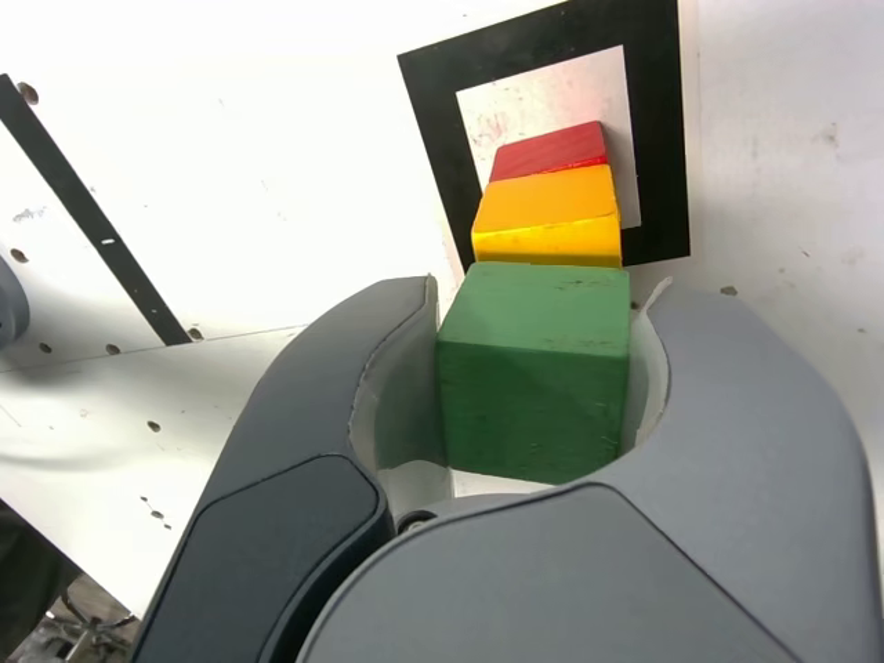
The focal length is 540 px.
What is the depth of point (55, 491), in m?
0.45
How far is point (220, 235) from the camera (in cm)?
26.4
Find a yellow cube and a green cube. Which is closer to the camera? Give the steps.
Yellow cube: at (550, 217), depth ≈ 14.8 cm
Green cube: at (532, 344), depth ≈ 11.0 cm
Comparison: 11.0 < 14.8
Answer: green cube
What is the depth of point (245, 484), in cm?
7.3
